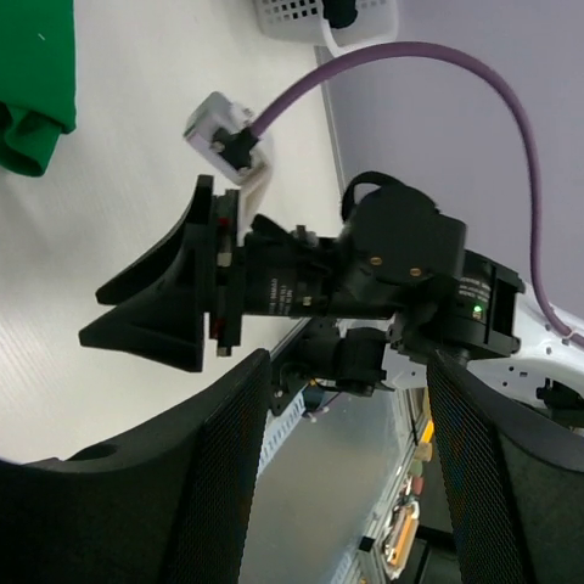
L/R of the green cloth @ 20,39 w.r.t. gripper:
left
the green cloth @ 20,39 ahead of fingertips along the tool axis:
24.9 centimetres
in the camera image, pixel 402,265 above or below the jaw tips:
above
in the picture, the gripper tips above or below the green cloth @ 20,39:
below
